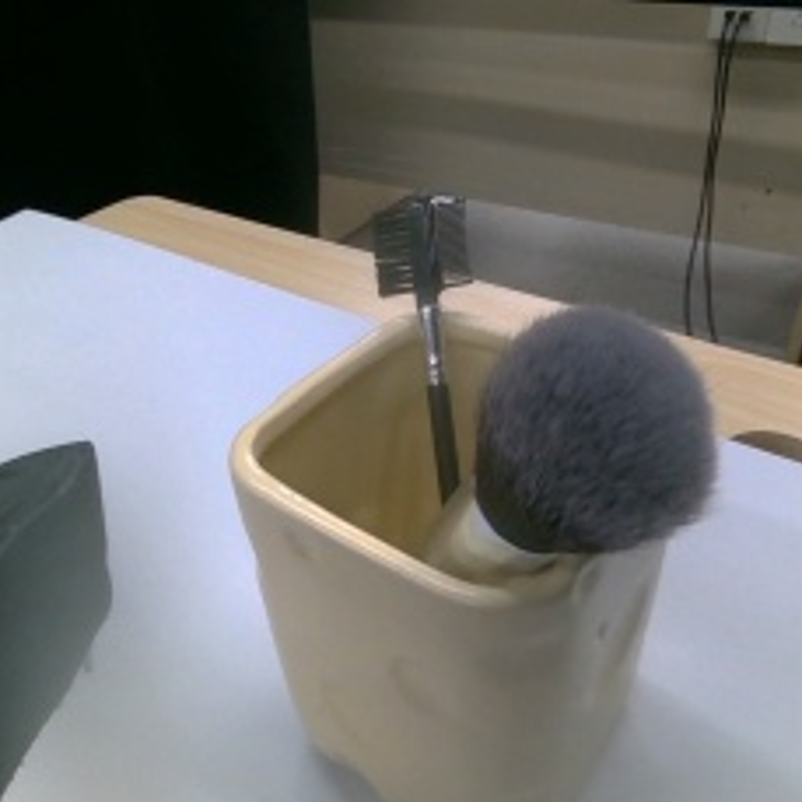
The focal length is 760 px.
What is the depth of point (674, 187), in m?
1.33
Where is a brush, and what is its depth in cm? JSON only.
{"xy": [597, 453], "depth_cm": 9.7}
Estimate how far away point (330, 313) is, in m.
0.42
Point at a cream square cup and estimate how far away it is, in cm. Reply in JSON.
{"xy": [457, 681], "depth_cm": 14.2}
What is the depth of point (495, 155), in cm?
148.6
